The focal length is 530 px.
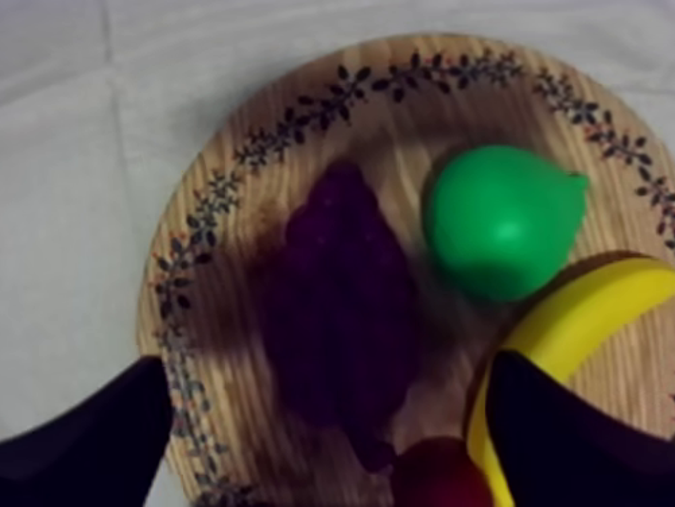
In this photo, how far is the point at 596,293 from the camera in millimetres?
209

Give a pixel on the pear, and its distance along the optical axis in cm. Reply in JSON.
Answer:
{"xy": [503, 223], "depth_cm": 19.2}

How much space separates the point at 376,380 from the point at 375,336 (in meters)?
0.02

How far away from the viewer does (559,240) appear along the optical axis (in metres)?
0.20

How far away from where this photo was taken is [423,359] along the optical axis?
243 mm

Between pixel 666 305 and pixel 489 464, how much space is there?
0.13 meters

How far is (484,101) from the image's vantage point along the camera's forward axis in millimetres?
238

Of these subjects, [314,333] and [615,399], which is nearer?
[314,333]

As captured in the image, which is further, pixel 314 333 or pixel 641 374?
pixel 641 374

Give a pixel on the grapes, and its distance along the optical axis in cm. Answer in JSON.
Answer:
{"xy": [340, 297], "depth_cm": 20.0}

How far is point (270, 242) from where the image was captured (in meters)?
0.24

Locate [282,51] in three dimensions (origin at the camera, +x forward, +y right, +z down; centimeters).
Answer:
(24.5, -2.8, -10.0)

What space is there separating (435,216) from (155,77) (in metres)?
0.16

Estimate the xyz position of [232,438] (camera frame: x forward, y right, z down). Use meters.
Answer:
(0.238, -0.051, 0.089)

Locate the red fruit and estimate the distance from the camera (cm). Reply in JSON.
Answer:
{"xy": [439, 472], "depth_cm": 21.2}

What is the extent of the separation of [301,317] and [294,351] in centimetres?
1.4

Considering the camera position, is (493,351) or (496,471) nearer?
(496,471)

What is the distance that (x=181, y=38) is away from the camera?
24.6cm

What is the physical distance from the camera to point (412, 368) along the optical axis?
0.678ft

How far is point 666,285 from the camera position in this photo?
215mm
